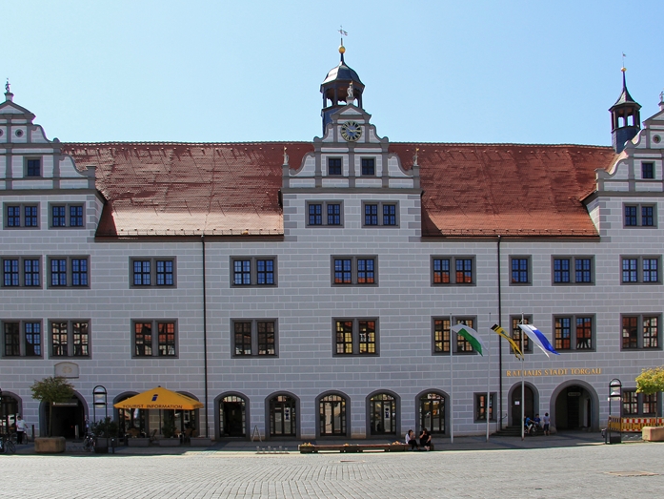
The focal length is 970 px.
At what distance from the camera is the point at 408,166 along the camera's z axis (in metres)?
50.8

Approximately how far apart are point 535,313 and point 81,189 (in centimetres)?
2259

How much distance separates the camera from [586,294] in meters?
47.3

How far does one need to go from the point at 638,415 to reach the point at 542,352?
571 centimetres

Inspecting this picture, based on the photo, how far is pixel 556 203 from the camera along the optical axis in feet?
163

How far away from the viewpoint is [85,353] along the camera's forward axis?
149 feet

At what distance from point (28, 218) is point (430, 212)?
19.4m

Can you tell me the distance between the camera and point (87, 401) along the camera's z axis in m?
45.3

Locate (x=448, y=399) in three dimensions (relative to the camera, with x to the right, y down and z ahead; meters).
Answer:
(5.58, 7.17, 46.40)

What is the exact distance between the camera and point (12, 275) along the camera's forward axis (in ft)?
150

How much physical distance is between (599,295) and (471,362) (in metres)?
7.22

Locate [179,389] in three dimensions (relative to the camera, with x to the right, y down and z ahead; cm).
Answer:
(-714, 656, 4545)

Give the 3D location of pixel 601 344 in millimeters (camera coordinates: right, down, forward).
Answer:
(13157, 4649, 47136)

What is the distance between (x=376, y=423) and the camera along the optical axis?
4631cm

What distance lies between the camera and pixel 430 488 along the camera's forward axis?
2163cm

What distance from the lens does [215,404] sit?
150 feet

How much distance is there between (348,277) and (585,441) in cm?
1317

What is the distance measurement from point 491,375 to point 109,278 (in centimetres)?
1875
